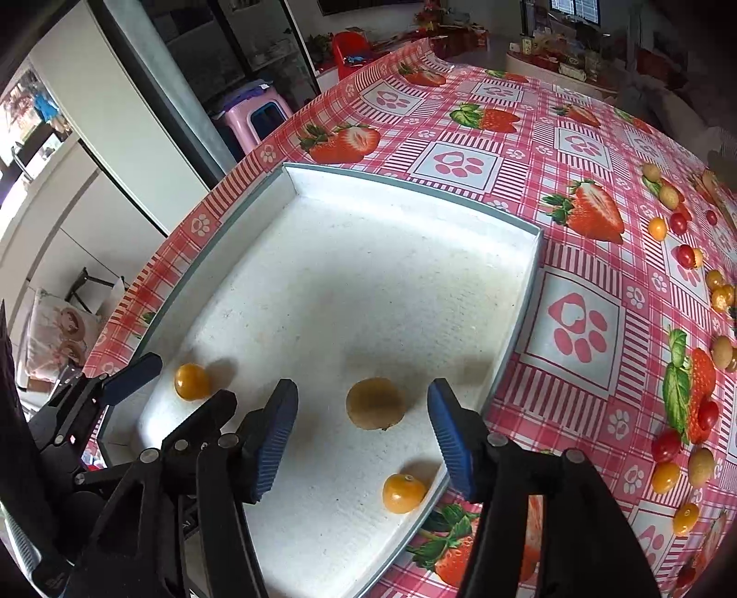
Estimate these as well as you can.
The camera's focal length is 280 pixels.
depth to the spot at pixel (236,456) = 7.0 cm
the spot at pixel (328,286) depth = 18.4 cm
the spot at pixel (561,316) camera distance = 14.2 cm
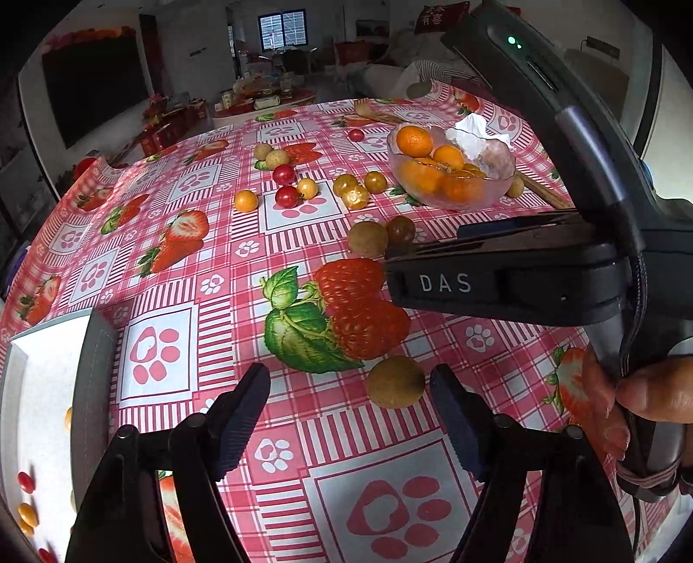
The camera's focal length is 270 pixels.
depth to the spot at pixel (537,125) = 4.5 cm
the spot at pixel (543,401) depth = 11.6 cm
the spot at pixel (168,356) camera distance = 14.2 cm
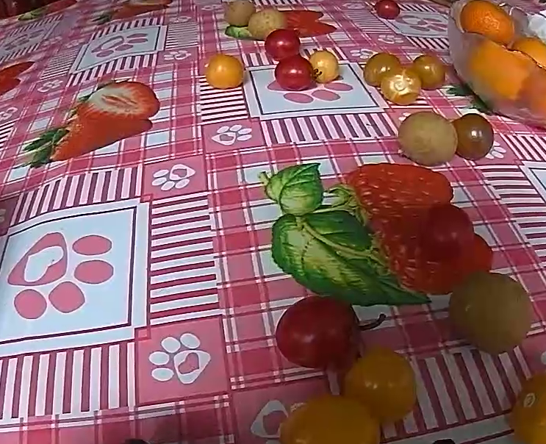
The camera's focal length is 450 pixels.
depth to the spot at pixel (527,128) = 23.7 cm
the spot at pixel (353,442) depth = 9.5 cm
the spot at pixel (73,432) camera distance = 11.8 cm
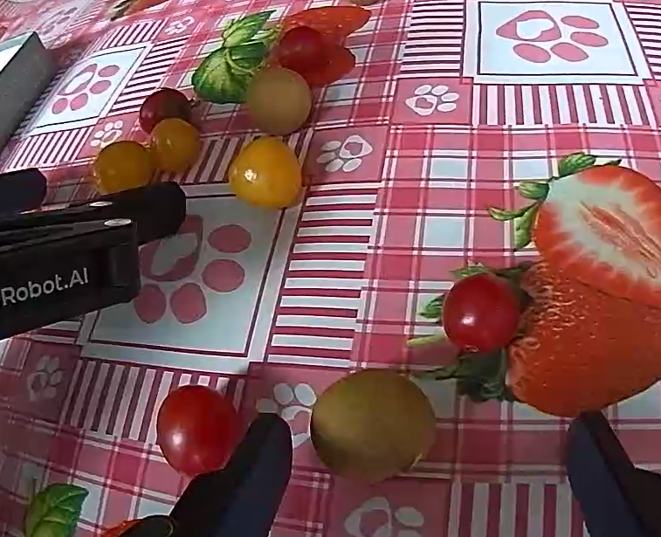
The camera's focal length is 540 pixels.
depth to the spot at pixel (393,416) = 11.2 cm
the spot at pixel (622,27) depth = 19.5 cm
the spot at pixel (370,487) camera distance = 12.4 cm
